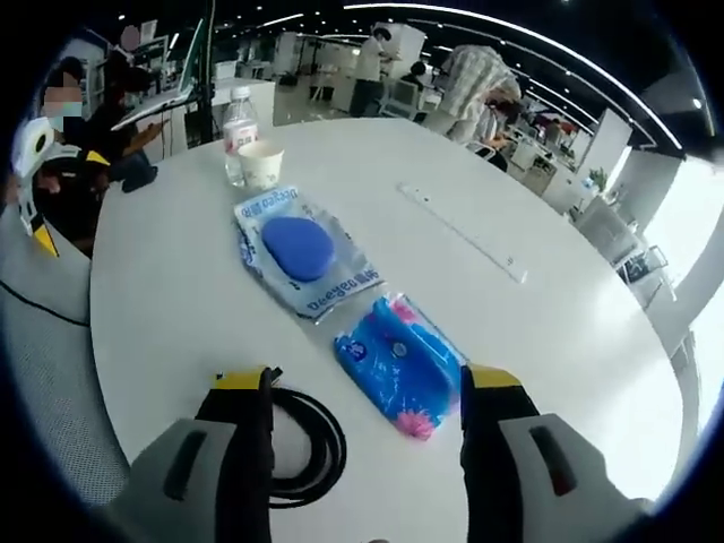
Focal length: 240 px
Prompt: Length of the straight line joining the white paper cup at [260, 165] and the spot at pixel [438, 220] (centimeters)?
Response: 30.8cm

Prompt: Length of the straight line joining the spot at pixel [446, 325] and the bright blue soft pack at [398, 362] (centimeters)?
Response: 8.9cm

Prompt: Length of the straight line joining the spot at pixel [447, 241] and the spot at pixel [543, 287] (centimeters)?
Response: 21.2cm

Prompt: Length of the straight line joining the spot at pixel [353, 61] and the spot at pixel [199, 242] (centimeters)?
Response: 493.5cm

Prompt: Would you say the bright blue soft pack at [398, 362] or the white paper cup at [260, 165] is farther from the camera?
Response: the white paper cup

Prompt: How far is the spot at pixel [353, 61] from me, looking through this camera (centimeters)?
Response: 330.4cm

